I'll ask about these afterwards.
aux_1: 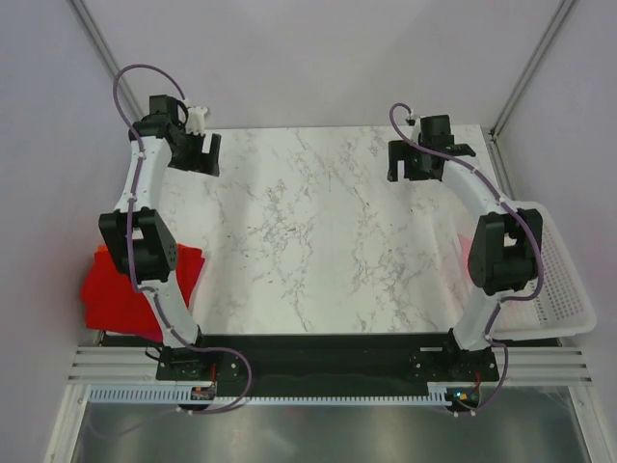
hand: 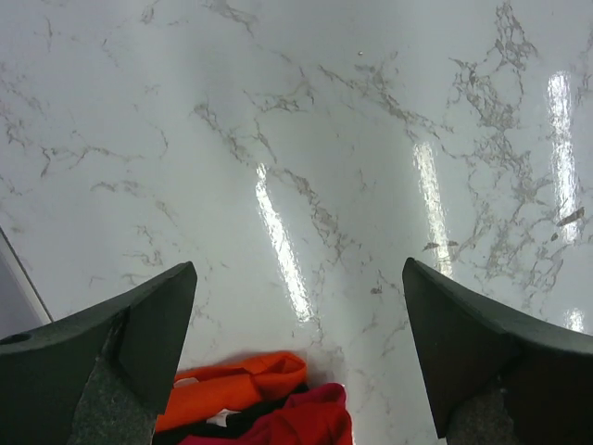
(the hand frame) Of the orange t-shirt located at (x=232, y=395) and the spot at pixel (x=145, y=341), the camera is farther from the orange t-shirt located at (x=232, y=395).
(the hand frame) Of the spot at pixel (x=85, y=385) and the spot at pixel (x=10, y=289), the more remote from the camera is the spot at pixel (x=10, y=289).
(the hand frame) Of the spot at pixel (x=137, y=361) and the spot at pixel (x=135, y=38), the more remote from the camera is the spot at pixel (x=135, y=38).
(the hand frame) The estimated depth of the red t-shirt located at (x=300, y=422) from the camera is 0.300 m.
